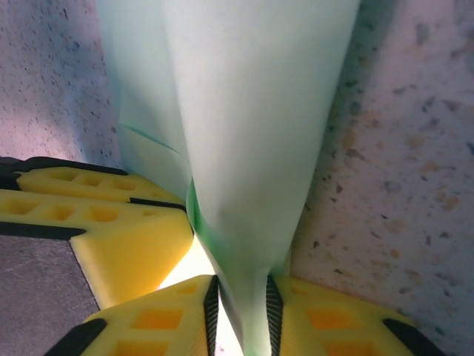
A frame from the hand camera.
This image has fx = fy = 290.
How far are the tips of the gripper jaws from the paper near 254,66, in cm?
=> 6.6 cm
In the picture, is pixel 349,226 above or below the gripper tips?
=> above
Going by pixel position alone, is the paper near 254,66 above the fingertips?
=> yes
